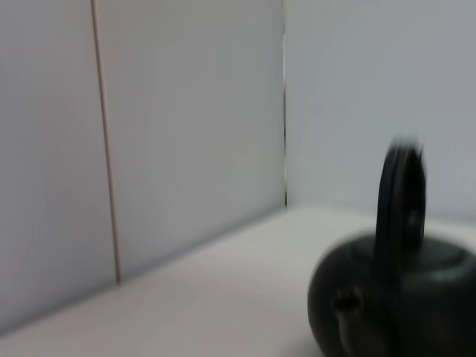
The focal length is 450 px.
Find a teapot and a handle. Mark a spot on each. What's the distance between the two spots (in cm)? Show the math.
Teapot: pixel (392, 293), depth ≈ 27.3 cm
Handle: pixel (402, 193), depth ≈ 28.5 cm
Gap across the image ≈ 6.1 cm
Depth gap = 28.5 − 27.3 = 1.2 cm
Total distance = √(gap across the image² + depth gap²) = √(6.1² + 1.2²) = 6.2 cm
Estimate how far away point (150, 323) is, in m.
0.422
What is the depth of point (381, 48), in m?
0.709
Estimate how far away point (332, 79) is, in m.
0.761
